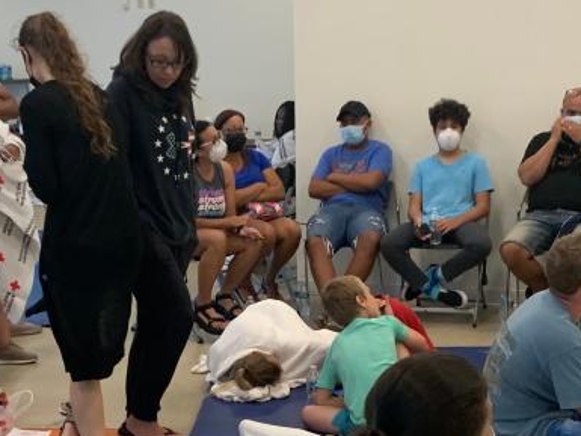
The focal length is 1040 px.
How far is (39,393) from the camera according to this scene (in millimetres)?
4582

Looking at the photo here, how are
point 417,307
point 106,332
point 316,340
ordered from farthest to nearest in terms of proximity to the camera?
point 417,307 > point 316,340 > point 106,332

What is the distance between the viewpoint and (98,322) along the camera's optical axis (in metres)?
3.24

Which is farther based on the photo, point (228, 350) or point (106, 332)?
point (228, 350)

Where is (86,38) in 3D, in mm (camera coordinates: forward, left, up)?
(10698, 2063, 1791)

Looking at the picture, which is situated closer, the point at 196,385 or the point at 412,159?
the point at 196,385

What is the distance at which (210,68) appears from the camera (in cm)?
1033

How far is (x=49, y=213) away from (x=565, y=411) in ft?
5.91

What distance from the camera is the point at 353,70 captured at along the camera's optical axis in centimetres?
633

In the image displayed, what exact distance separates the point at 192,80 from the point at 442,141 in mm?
2655

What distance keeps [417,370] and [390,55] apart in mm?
5026

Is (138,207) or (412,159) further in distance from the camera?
(412,159)

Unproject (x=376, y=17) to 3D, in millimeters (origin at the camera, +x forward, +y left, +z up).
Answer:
(6263, -498, 1157)

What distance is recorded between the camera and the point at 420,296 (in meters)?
6.07

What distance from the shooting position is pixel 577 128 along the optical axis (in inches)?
226

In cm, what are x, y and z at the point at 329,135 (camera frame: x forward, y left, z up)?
(642, -23, 49)

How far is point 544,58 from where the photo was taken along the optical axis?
19.8 feet

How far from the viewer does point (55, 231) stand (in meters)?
3.19

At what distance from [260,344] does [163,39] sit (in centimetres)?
149

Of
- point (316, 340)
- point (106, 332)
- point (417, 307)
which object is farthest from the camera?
point (417, 307)

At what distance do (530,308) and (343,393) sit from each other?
2.52 feet

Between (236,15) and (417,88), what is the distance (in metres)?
4.28

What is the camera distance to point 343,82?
6.35 metres
